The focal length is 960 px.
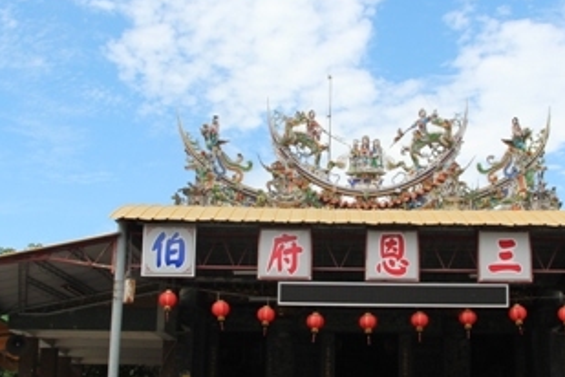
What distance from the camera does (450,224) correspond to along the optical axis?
52.0 ft

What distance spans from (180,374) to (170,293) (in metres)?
6.30

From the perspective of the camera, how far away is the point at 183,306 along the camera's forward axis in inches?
880

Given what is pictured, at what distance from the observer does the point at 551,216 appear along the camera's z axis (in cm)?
1619

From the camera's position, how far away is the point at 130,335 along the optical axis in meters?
22.7

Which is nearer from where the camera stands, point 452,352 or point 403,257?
point 403,257

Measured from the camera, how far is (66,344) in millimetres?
24921

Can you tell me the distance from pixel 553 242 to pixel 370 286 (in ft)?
13.1

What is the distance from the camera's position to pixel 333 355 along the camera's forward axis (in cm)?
2295

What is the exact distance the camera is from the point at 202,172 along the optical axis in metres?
22.5

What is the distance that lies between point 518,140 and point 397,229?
726 centimetres

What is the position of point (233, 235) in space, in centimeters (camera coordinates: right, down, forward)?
(-88, 84, 1730)

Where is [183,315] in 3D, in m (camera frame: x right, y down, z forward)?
(-2.27, 2.94, 22.38)

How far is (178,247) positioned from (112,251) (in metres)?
1.89

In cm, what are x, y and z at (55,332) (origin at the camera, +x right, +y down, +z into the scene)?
(-504, 320, 2173)

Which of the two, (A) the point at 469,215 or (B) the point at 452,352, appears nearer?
(A) the point at 469,215

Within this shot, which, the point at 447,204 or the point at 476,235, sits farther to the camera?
the point at 447,204

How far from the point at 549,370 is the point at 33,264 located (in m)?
11.5

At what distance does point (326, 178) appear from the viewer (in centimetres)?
2213

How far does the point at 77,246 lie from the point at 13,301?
5.05m

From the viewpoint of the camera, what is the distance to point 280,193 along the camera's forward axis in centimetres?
2212
